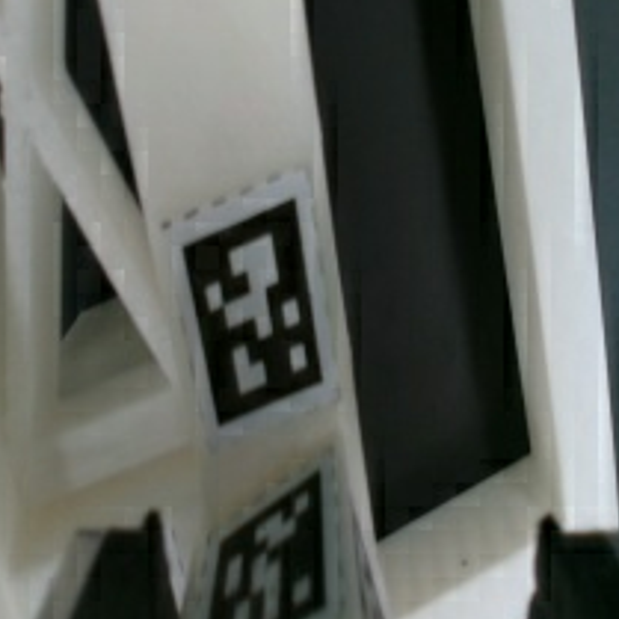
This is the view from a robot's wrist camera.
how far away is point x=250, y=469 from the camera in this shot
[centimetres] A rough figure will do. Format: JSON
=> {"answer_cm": 9}
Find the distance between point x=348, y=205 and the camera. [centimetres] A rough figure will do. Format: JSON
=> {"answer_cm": 18}
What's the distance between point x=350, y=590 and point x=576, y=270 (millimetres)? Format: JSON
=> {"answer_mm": 125}
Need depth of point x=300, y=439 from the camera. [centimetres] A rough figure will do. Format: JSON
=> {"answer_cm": 9}
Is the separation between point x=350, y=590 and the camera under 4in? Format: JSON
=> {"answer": true}
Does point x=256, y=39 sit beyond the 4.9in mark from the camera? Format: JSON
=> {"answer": false}
